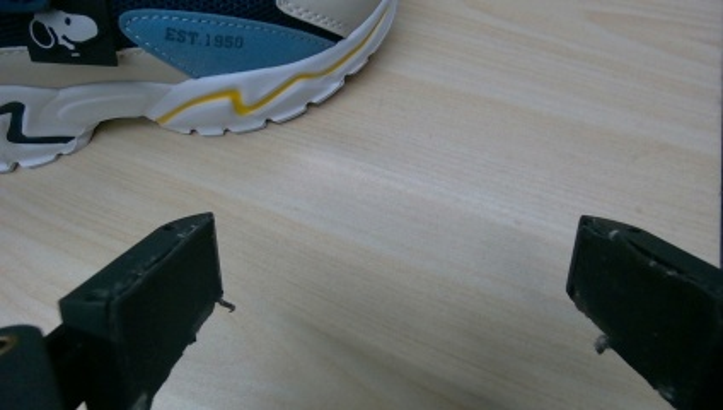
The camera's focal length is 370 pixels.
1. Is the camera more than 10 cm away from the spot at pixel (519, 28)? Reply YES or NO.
YES.
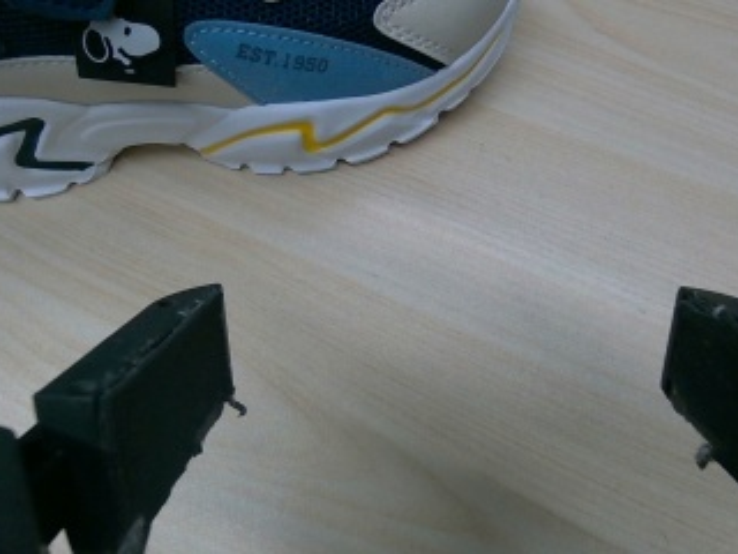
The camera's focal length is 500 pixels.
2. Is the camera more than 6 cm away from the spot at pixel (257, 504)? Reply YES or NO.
YES.
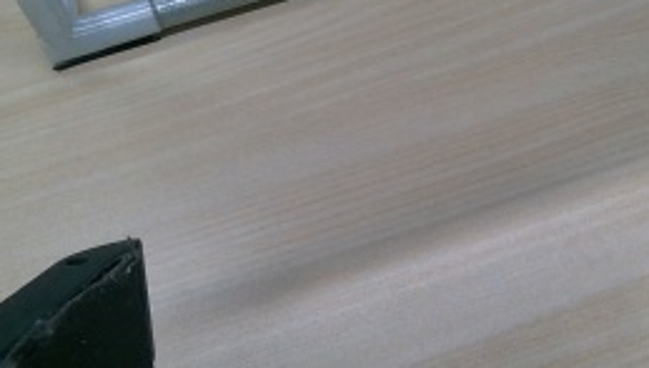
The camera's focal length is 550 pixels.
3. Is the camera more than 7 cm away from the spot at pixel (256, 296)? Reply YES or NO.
YES.
